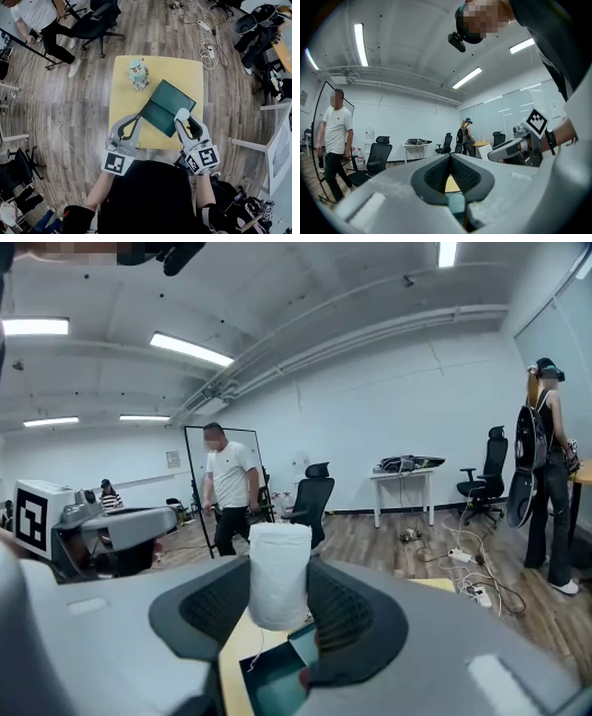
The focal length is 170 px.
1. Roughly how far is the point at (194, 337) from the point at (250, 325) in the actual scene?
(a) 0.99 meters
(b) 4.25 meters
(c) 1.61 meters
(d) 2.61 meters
a
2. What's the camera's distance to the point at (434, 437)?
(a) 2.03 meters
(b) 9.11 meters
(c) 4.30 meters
a
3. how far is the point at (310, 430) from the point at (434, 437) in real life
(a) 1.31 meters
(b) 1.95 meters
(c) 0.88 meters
b
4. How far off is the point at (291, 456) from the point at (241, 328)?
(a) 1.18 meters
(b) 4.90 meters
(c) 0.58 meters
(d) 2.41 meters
d
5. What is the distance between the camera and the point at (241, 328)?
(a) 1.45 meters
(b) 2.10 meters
b
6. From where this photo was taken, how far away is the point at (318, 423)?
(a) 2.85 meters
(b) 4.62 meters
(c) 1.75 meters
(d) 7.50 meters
a
